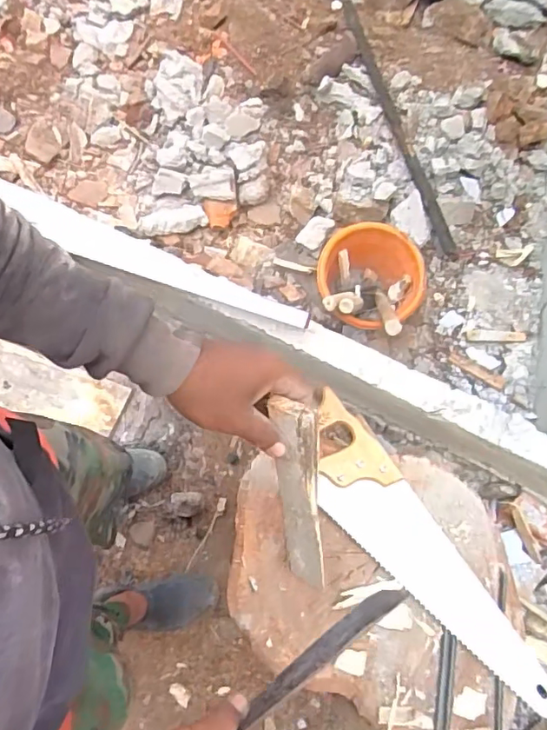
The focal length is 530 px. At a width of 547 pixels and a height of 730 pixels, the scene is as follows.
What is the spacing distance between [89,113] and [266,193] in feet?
1.966

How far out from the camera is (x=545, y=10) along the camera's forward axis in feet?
6.553

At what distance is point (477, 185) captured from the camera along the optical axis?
5.145 ft

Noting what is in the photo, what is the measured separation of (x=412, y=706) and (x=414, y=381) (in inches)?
25.06

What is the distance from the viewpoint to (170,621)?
1.172 metres

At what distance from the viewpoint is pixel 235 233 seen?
4.800 feet

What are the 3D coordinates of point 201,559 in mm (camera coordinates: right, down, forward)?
(-171, 458, 1260)

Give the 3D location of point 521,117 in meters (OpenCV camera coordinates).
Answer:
(0.775, -0.772, 1.669)

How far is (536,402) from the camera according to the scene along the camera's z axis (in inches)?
50.88

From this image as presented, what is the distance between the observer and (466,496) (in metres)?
0.739

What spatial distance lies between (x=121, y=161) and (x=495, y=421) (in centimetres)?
119.9

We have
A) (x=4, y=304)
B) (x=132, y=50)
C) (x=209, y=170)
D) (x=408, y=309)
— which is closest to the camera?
(x=4, y=304)

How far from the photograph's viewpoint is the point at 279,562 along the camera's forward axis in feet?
2.358

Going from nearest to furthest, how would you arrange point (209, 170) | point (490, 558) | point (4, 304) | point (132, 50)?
point (4, 304) < point (490, 558) < point (209, 170) < point (132, 50)

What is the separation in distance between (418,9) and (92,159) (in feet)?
4.647

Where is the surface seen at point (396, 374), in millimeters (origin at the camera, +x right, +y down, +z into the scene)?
(268, 20, 1165)

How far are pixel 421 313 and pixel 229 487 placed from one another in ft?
2.191

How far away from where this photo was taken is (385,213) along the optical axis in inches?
57.66

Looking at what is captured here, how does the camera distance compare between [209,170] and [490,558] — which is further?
[209,170]

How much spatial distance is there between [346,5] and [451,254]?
1.146 m

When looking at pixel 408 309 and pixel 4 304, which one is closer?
pixel 4 304

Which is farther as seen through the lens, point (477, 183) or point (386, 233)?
point (477, 183)

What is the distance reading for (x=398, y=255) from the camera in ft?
4.451
